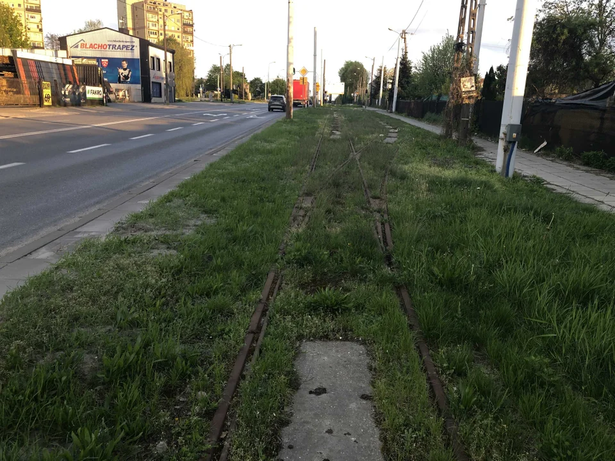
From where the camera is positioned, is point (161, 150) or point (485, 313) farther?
point (161, 150)

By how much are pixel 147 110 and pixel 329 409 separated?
38.1 m

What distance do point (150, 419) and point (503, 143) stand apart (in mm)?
9261

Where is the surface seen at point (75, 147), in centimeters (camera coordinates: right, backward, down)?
(-636, -1312, -227)

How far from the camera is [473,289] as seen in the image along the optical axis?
4.02 m

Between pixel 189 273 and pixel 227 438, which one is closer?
pixel 227 438

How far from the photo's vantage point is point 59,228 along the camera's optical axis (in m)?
5.77

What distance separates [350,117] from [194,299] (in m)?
32.1

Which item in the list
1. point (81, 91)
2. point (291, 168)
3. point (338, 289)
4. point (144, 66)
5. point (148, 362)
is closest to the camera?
point (148, 362)

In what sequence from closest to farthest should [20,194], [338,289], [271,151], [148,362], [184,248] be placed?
[148,362], [338,289], [184,248], [20,194], [271,151]

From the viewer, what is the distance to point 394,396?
2643 millimetres

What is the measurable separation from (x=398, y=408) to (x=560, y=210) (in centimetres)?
513

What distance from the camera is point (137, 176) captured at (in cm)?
971

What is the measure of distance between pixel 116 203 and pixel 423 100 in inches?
1341

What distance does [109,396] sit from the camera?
2.48m

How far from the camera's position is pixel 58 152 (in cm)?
1213

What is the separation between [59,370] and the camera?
2668 millimetres

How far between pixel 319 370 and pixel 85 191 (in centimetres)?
656

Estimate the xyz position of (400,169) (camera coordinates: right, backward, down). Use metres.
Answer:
(2.03, -10.42, -1.33)

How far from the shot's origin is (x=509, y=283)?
158 inches

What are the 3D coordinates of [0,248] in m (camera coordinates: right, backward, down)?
(-3.19, -4.98, 0.19)

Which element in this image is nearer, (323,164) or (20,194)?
(20,194)

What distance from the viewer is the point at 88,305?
3473 mm
